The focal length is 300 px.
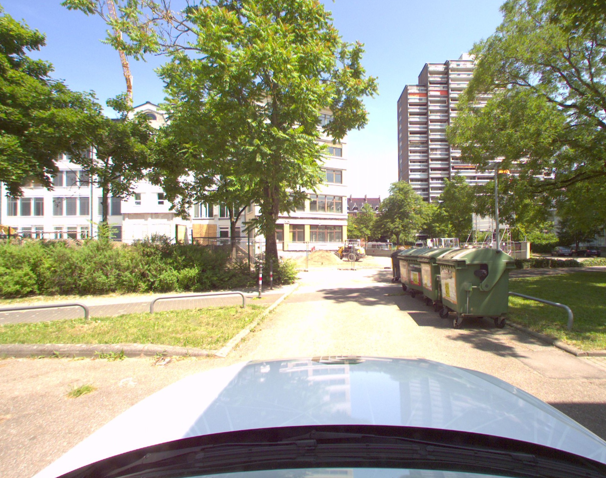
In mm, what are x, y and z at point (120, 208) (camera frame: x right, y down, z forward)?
(-23635, -3994, 42511)

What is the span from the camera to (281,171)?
34.2 feet

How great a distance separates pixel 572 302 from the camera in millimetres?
6494

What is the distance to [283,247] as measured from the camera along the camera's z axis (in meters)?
40.2

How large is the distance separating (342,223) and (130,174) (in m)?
33.7

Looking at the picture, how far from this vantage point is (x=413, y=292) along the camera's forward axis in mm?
8845

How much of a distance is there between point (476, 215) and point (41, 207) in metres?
57.4

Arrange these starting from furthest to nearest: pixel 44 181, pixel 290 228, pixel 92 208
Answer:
pixel 92 208 → pixel 290 228 → pixel 44 181

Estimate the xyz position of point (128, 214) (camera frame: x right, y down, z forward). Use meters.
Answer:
(-22.69, -3.23, 42.69)

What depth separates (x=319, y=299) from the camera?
8.79m

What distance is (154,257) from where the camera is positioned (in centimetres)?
1067

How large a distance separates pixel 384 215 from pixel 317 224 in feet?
63.6

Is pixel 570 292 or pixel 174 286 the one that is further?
pixel 174 286

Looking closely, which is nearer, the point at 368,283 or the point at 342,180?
the point at 368,283

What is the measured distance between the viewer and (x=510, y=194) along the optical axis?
50.6ft

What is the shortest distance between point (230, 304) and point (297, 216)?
108 ft

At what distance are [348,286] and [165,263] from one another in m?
6.75

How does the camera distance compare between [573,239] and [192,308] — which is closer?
[192,308]

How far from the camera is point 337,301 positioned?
27.7 ft

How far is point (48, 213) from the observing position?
47596 mm

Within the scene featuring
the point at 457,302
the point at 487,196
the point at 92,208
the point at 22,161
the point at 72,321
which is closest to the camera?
the point at 457,302

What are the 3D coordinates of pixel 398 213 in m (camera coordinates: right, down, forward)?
(17.19, -4.53, 52.48)

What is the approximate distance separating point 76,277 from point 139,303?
3.70 metres
